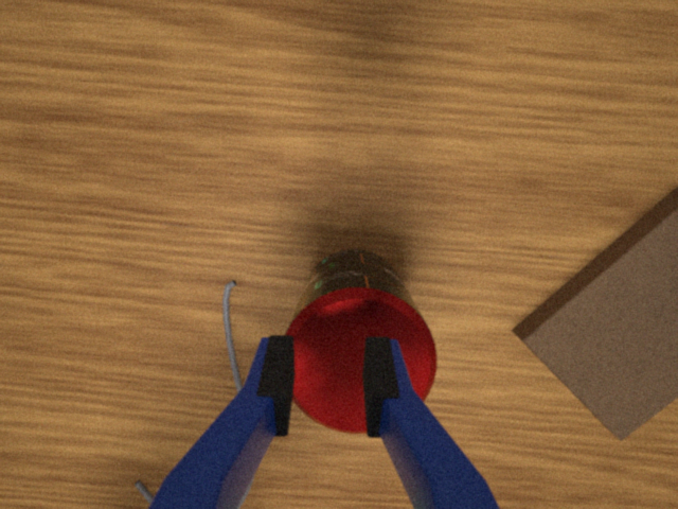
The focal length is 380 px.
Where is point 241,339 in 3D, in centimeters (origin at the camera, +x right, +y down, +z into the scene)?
(-7.5, 6.5, 29.1)

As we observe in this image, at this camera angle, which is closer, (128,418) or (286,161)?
(286,161)

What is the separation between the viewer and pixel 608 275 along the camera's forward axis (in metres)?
0.256

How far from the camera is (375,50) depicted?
0.826 ft

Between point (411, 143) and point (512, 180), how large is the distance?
0.075 m

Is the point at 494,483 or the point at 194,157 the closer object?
the point at 194,157

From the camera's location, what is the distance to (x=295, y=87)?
257mm

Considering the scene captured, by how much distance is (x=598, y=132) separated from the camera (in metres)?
0.259

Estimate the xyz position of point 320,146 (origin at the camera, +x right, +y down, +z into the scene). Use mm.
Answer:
(-13, -74, 264)

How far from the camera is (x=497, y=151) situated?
262 millimetres

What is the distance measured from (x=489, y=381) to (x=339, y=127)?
22.1 centimetres

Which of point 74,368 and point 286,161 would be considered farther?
point 74,368

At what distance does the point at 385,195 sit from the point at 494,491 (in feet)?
0.845

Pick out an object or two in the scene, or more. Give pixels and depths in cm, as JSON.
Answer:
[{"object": "can", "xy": [341, 331], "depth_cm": 17.2}, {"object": "box", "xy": [618, 325], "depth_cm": 26.2}]

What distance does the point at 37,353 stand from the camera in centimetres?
29.7

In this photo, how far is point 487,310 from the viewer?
0.930ft

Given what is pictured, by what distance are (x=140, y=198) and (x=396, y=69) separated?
0.656 feet

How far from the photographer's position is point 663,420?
29.8 cm
